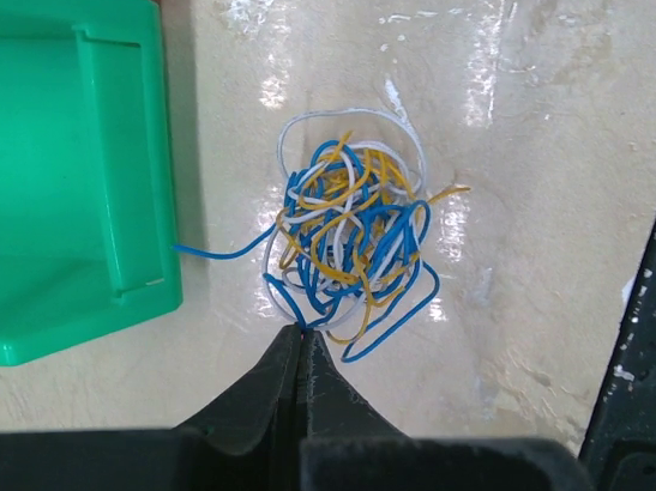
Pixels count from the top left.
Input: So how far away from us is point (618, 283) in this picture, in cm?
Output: 21.4 centimetres.
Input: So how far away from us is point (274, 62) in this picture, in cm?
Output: 19.6 centimetres.
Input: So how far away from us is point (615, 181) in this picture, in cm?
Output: 20.0 centimetres.
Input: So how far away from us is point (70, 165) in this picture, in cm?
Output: 21.3 centimetres.
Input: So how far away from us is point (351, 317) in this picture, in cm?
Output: 22.7 centimetres.
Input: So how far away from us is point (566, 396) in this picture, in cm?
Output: 23.3 centimetres.
